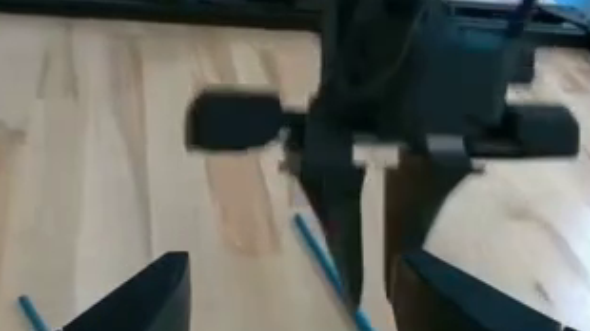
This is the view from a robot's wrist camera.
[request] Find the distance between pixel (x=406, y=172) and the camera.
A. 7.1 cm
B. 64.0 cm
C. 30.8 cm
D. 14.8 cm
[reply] C
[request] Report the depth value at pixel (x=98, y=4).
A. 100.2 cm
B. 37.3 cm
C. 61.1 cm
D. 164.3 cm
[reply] C
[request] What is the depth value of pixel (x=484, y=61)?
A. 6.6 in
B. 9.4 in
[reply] B
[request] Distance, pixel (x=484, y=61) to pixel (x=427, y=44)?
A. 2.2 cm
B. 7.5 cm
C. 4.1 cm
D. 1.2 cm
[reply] A
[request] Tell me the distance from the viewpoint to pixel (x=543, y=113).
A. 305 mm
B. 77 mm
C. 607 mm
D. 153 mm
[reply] A
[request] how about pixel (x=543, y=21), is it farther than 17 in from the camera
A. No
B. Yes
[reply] B
